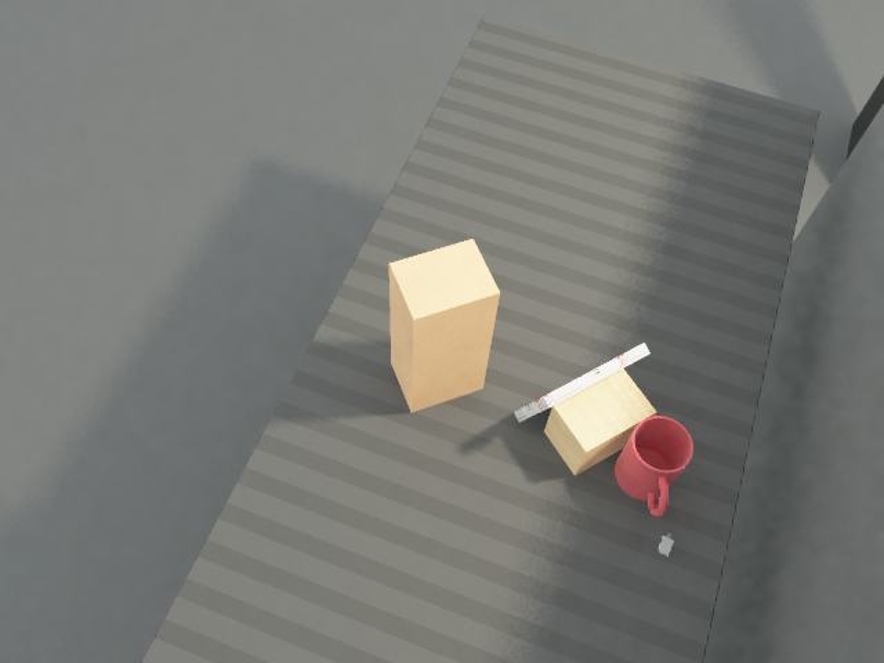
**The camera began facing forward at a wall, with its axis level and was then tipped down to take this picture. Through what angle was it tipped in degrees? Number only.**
60

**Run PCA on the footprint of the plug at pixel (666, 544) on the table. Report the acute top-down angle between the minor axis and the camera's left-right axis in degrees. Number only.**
23

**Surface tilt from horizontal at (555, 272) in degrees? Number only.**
0

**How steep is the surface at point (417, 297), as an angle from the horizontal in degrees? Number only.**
0

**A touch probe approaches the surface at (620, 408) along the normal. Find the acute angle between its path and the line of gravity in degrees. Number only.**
0

